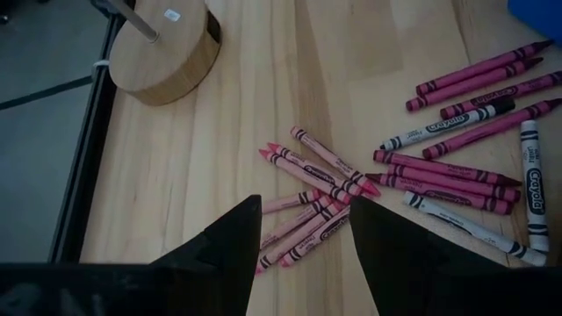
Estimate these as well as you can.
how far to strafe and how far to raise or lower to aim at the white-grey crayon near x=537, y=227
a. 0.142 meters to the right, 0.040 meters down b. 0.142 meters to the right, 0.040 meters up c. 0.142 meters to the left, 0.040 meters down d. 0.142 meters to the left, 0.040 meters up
a.
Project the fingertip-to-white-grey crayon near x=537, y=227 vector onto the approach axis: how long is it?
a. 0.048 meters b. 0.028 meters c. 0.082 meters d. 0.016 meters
a.
